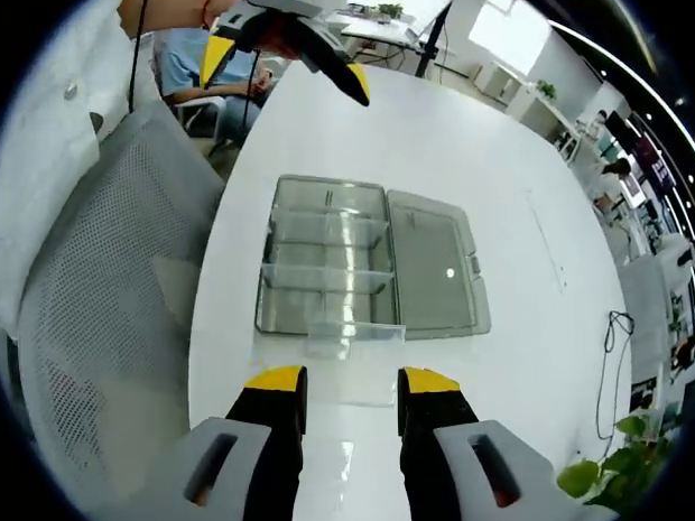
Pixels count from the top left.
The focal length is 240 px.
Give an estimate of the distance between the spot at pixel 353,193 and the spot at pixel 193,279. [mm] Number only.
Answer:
209
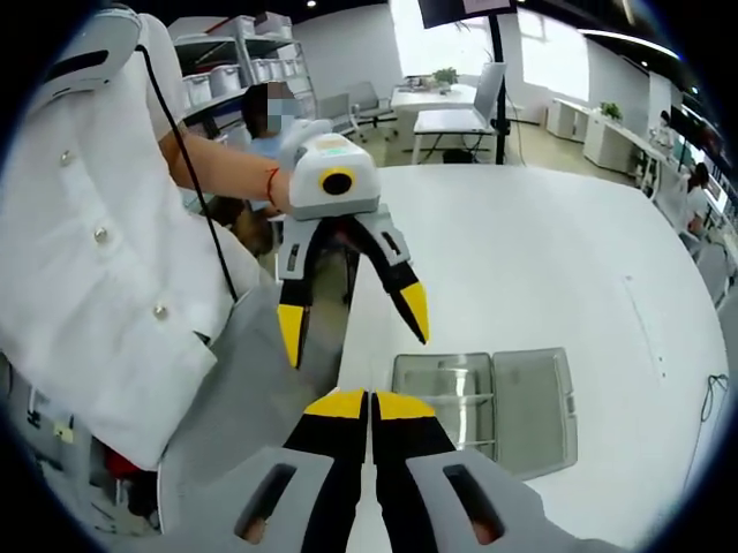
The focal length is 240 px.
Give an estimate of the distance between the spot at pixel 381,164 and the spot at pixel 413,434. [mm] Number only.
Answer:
2846
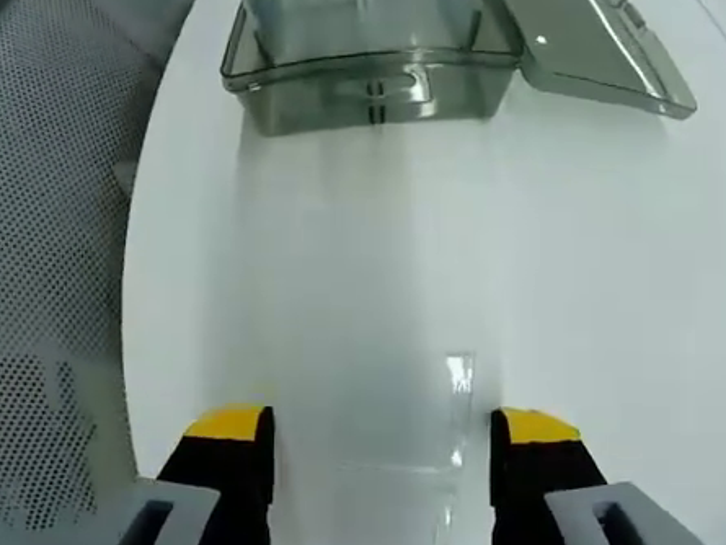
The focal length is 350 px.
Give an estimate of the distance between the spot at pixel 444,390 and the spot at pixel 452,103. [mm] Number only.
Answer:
118
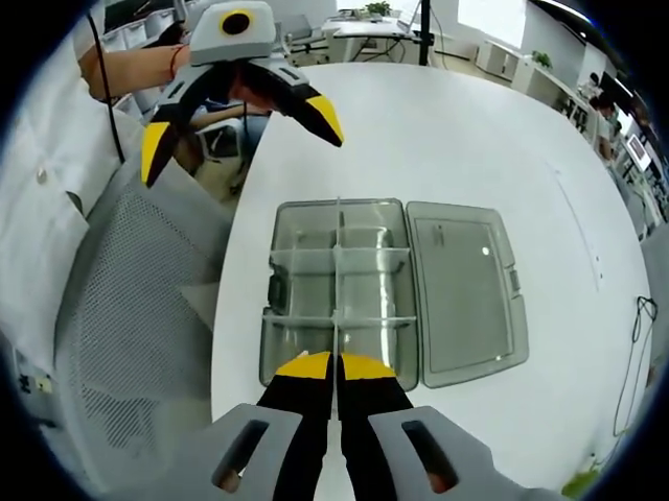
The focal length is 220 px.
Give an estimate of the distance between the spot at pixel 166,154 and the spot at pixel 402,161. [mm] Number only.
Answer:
277
